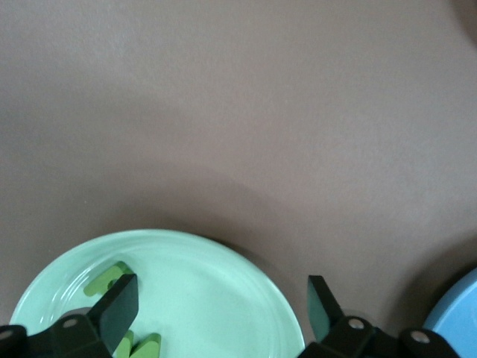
Up/down to aim the gripper at the green plate at (212, 306) (camera frame): down
gripper advance to level with the green plate at (212, 306): 4 cm
